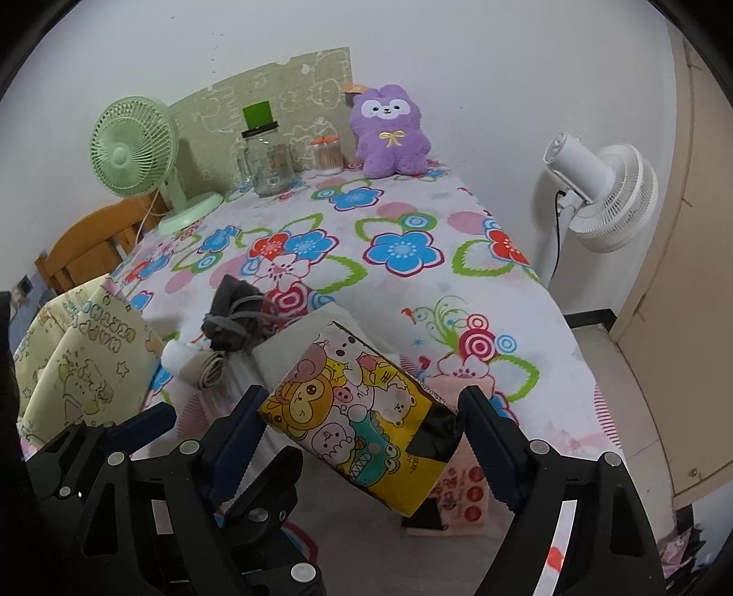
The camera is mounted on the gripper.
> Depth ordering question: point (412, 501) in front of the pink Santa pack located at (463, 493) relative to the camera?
yes
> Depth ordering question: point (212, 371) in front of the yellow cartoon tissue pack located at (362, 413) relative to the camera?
no
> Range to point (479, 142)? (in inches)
~20.8 in
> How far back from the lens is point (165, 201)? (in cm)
~59.7 cm
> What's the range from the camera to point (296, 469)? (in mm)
~109 mm
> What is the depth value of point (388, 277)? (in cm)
~25.1 cm
